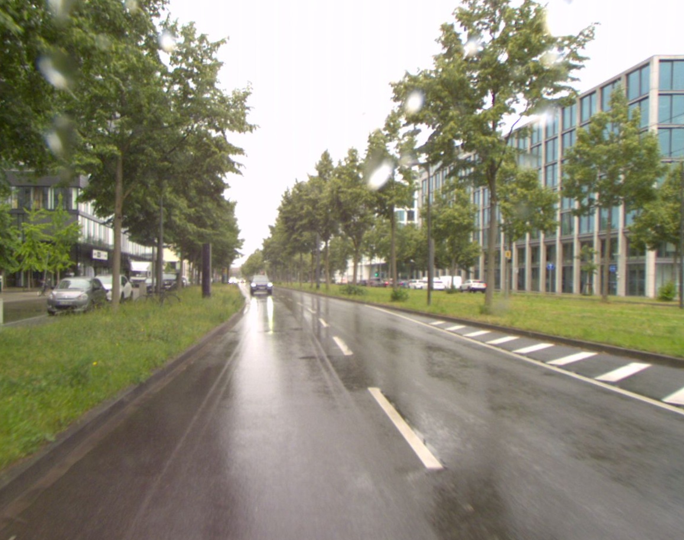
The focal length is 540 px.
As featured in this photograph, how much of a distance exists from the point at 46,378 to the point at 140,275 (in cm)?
6472

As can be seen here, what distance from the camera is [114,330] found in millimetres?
11410

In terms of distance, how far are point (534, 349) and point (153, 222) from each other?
66.0ft

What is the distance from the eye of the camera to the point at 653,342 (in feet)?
39.1

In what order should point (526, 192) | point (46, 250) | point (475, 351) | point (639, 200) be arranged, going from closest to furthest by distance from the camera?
1. point (475, 351)
2. point (639, 200)
3. point (526, 192)
4. point (46, 250)

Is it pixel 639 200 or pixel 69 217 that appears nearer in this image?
pixel 639 200

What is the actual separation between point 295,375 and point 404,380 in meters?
1.75

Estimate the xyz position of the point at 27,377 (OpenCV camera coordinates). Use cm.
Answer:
(-430, 146, 670)

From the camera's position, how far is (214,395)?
7161mm

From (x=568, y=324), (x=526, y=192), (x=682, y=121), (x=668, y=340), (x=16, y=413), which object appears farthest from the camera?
(x=682, y=121)

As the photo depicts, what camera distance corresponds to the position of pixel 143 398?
6786 mm

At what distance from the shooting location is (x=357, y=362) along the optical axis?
392 inches

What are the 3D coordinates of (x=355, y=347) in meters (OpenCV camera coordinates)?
(0.20, 1.71, 11.91)

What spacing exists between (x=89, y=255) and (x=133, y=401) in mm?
58179

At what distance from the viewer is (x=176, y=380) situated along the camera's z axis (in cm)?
858

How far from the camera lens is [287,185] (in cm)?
4651

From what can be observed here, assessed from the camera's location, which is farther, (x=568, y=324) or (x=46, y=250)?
(x=46, y=250)

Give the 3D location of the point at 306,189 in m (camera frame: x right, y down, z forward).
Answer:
(-3.35, -6.75, 45.51)

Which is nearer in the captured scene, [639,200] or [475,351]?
[475,351]

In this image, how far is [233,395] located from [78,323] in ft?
21.1

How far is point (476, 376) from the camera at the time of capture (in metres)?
8.66

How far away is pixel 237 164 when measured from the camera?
731 inches

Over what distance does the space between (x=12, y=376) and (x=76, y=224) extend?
49752mm
